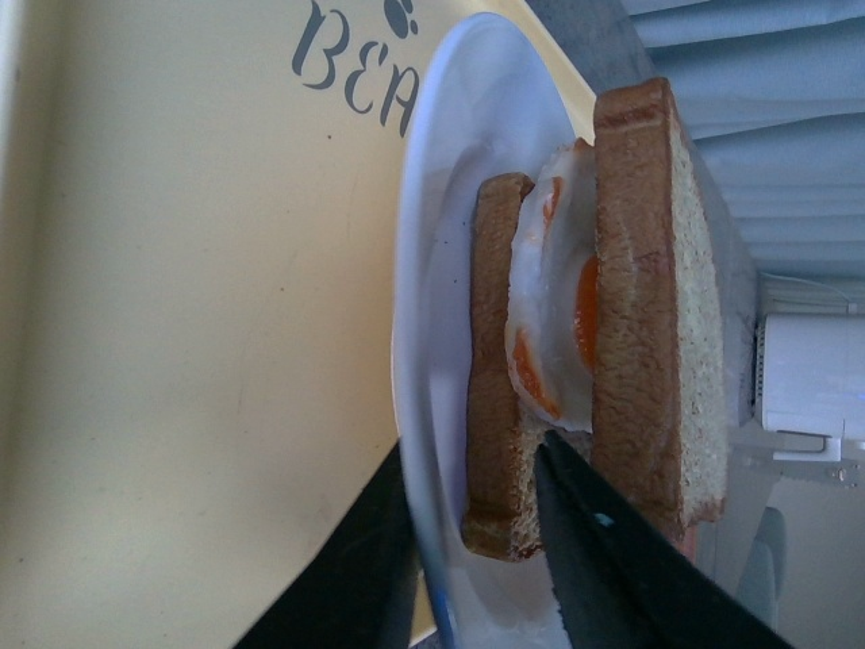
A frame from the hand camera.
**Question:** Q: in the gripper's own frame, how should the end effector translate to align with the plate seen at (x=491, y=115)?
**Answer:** right: 0.3 in, then up: 1.8 in

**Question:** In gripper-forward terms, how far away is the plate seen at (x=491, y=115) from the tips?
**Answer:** about 3.3 in

